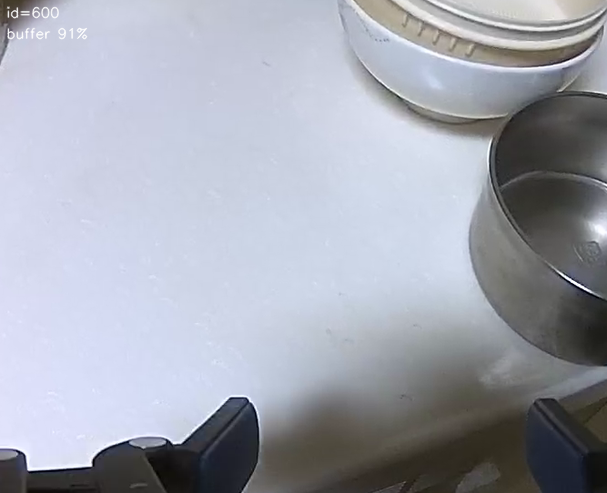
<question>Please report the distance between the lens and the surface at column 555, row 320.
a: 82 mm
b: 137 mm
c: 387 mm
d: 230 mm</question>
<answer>d</answer>
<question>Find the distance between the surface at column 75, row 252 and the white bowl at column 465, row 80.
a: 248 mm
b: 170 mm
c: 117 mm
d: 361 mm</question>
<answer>b</answer>
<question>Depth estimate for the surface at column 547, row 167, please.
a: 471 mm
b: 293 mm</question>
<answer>b</answer>
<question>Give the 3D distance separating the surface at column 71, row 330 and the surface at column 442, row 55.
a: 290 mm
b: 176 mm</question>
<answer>b</answer>
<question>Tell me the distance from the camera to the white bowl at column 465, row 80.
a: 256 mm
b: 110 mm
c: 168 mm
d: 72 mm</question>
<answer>a</answer>
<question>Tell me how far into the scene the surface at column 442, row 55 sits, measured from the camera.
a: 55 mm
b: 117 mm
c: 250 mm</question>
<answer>c</answer>
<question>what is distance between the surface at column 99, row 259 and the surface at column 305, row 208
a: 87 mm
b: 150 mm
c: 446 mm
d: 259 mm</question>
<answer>a</answer>
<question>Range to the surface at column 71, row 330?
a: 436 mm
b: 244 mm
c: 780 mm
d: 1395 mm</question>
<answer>b</answer>
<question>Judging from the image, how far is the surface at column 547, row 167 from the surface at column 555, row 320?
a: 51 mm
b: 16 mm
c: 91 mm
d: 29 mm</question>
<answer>c</answer>
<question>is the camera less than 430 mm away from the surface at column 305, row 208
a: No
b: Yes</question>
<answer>b</answer>
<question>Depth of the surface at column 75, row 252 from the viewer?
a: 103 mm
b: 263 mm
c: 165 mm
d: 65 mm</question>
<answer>b</answer>
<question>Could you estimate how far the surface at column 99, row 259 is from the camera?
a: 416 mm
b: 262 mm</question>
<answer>b</answer>
